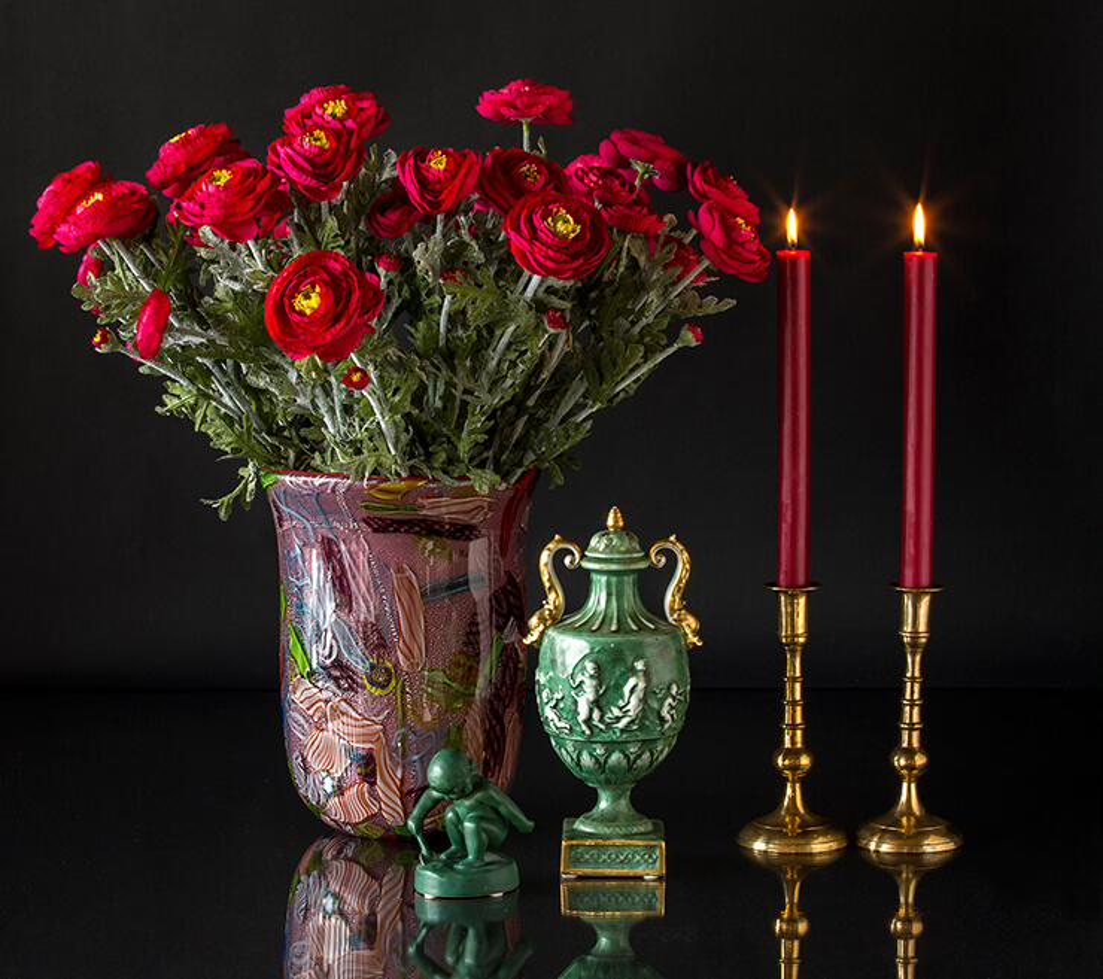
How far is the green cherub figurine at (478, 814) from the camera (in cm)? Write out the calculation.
Edges: (455, 748), (455, 898)
Actual size ≈ 10.0 cm
Size in the image = 898 − 748 = 150 px
Focal length ≈ 2960 px
Depth = focal length × actual size / size in the image = 2960 × 10.0 / 150 = 197.3 cm
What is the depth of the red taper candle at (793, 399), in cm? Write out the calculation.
Edges: (793, 210), (791, 588)
Actual size ≈ 26.3 cm
Size in the image = √((793 − 791)² + (588 − 210)²) = 378 px
Depth = focal length × actual size / size in the image = 2960 × 26.3 / 378 = 205.9 cm
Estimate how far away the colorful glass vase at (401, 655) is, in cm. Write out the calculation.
Edges: (394, 480), (394, 835)
Actual size ≈ 24.8 cm
Size in the image = 835 − 480 = 355 px
Depth = focal length × actual size / size in the image = 2960 × 24.8 / 355 = 206.8 cm
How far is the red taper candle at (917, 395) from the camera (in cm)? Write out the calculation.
Edges: (922, 207), (915, 590)
Actual size ≈ 26.6 cm
Size in the image = √((922 − 915)² + (590 − 207)²) = 383 px
Depth = focal length × actual size / size in the image = 2960 × 26.6 / 383 = 205.6 cm
